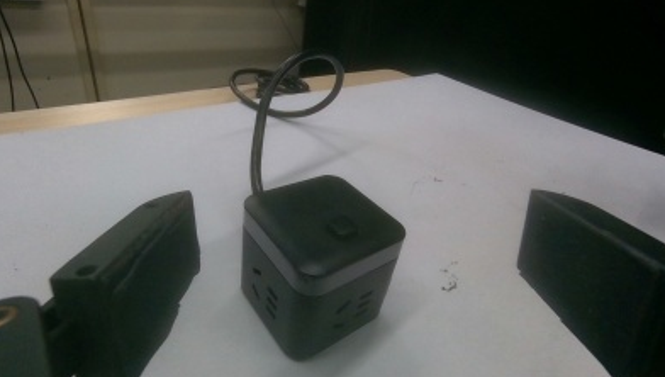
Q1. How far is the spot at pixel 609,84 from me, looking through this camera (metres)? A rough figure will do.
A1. I'd say 0.64m.

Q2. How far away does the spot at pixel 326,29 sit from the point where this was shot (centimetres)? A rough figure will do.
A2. The camera is 127cm from the spot at pixel 326,29.

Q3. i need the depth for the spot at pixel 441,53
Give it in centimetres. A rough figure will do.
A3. 89cm from the camera.

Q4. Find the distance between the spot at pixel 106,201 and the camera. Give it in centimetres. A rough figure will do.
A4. Estimated at 24cm.

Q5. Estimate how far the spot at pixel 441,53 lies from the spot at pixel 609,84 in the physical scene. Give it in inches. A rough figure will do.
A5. Approximately 14in.

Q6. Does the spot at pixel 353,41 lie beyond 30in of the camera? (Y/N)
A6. Y

